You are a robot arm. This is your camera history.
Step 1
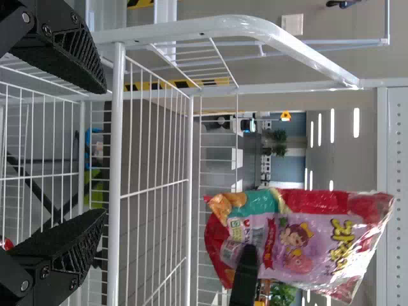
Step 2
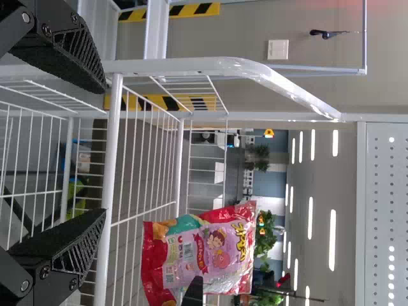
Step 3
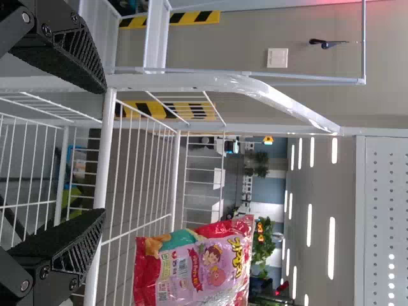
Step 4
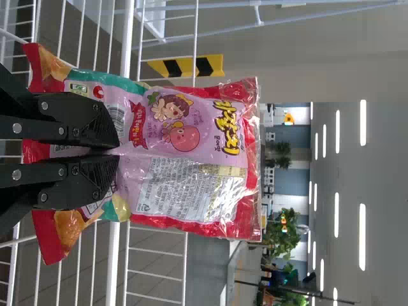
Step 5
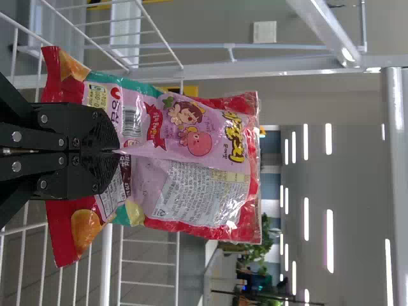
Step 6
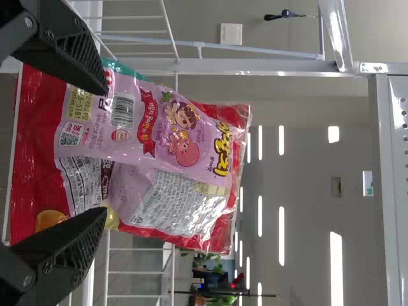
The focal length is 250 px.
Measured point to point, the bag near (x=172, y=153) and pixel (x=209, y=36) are 52 inches apart.
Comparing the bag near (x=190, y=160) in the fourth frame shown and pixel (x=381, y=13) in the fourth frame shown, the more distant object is pixel (x=381, y=13) in the fourth frame shown.
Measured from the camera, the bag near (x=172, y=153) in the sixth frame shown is 8 inches away.
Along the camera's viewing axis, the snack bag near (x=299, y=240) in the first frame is 12 inches out.
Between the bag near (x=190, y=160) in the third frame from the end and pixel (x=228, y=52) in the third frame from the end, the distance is 51 inches.
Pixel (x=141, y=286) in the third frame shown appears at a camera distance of 14 inches.
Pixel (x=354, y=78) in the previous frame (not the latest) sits 48 inches from the camera.
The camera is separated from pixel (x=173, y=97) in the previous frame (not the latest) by 10 inches.
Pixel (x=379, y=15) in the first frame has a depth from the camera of 51 inches.
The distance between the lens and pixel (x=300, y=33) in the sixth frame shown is 53 inches.
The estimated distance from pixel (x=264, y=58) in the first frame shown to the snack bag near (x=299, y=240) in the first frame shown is 54 inches.
